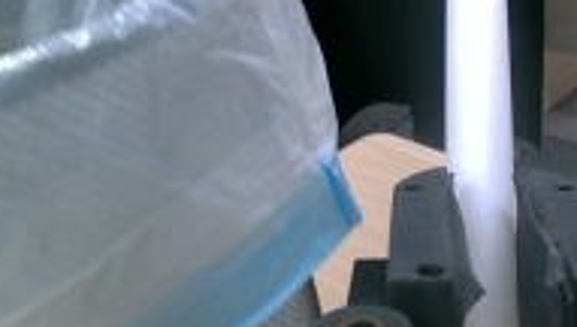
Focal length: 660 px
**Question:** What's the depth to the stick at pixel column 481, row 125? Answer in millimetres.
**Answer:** About 110 millimetres.

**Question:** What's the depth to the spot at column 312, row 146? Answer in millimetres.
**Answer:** About 207 millimetres.

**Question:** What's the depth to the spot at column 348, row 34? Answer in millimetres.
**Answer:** About 1556 millimetres.

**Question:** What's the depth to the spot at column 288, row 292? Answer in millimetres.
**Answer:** About 200 millimetres.

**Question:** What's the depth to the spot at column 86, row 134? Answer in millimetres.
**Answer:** About 156 millimetres.

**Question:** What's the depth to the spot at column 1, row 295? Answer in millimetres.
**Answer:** About 153 millimetres.

